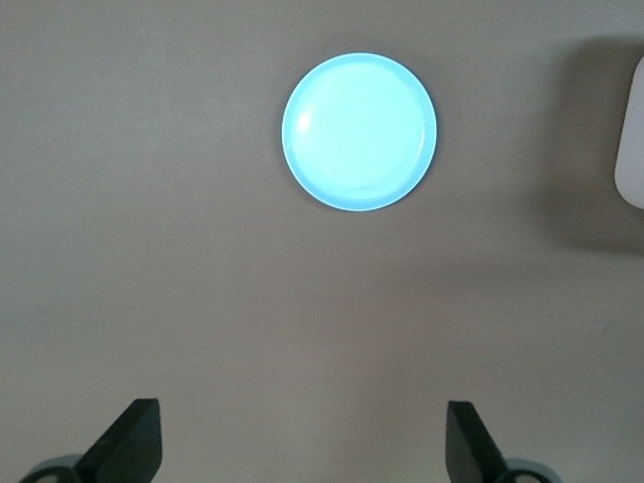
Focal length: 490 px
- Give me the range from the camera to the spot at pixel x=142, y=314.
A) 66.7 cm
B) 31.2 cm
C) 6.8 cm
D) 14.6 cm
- A) 66.7 cm
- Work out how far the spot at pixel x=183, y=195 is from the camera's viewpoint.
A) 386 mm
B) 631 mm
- B) 631 mm
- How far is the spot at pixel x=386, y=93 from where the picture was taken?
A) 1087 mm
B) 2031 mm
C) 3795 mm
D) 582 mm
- D) 582 mm
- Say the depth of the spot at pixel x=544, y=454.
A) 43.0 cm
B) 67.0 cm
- B) 67.0 cm
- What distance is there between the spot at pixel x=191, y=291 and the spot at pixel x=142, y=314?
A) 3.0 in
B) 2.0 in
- A) 3.0 in
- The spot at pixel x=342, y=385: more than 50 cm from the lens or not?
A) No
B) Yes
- B) Yes
